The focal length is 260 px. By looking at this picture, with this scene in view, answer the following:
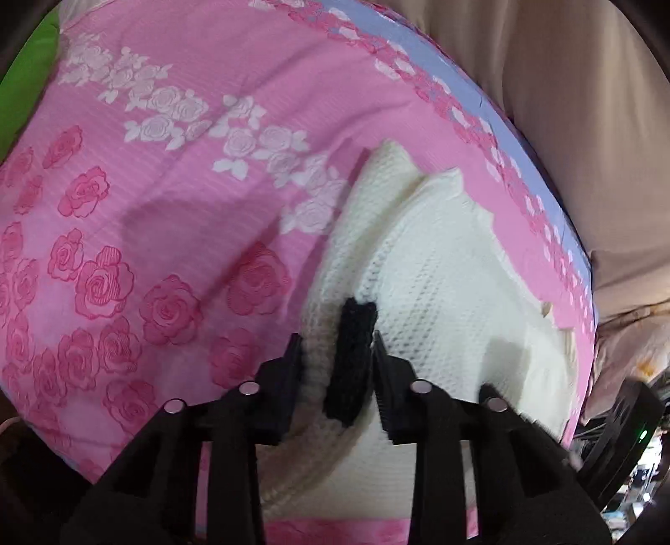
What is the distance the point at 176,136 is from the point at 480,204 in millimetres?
298

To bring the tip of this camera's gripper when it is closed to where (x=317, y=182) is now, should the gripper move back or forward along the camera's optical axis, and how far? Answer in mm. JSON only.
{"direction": "forward", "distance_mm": 33}

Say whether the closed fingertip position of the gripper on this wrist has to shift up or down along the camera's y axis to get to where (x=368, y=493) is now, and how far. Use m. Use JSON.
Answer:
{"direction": "down", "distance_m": 0.079}

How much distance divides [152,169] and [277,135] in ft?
0.284

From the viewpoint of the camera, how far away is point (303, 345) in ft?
0.365

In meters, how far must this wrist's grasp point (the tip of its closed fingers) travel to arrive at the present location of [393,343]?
0.032

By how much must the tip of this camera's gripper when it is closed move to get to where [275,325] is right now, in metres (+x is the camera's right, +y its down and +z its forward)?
(-0.030, -0.008, 0.005)

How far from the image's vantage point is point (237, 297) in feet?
0.424

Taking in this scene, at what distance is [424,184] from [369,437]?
154 millimetres

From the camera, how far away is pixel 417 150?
22.1 cm

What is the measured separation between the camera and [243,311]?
12.9 cm

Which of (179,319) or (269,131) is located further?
(269,131)

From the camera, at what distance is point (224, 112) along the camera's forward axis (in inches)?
5.63

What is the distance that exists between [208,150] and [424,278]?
153 millimetres

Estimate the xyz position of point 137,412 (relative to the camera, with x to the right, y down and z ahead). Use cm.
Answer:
(-10.1, 7.1, 9.1)

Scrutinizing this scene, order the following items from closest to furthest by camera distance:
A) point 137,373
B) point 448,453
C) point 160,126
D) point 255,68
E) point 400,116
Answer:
point 448,453 < point 137,373 < point 160,126 < point 255,68 < point 400,116

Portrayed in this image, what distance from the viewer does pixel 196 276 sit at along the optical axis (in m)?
0.121

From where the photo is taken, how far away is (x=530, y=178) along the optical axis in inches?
15.30

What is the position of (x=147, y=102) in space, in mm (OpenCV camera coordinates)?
(-134, -126, 119)

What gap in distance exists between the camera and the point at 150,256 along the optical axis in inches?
4.40

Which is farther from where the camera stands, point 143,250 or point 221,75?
point 221,75

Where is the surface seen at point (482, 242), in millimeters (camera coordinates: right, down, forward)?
(132, -30, 199)

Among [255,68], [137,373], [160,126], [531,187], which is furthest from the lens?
[531,187]

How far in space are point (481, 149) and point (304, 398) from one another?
381 mm

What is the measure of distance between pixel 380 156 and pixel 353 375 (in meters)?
0.134

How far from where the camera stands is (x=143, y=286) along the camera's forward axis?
0.107 meters

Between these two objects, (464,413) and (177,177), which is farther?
(177,177)
